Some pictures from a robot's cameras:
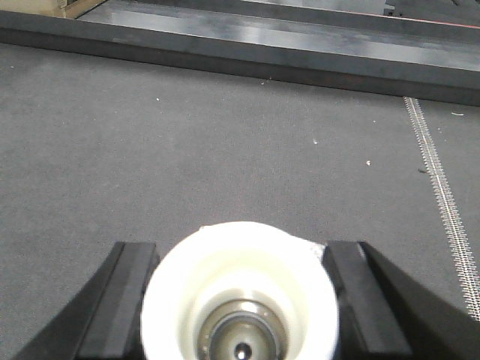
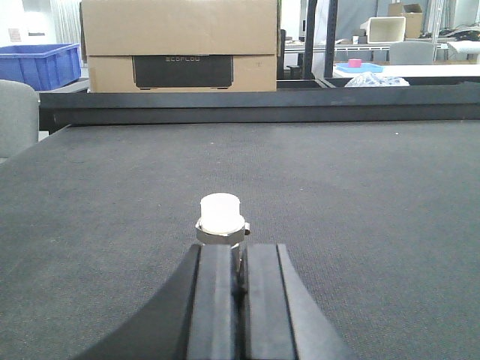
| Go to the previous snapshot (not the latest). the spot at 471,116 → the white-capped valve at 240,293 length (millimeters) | 803 |
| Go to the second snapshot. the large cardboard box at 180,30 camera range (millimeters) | 861 |
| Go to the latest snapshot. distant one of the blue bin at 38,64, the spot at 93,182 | blue bin at 38,64 |
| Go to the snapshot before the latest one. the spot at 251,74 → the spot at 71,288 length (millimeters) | 550 |
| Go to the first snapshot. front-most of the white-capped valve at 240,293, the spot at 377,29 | white-capped valve at 240,293 |
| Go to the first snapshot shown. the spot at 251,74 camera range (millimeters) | 806 |
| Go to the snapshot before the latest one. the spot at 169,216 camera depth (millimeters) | 532 |
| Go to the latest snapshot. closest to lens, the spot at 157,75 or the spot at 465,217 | spot at 465,217 |
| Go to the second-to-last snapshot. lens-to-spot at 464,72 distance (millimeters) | 737 |
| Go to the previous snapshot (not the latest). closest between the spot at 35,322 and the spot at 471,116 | spot at 35,322 |
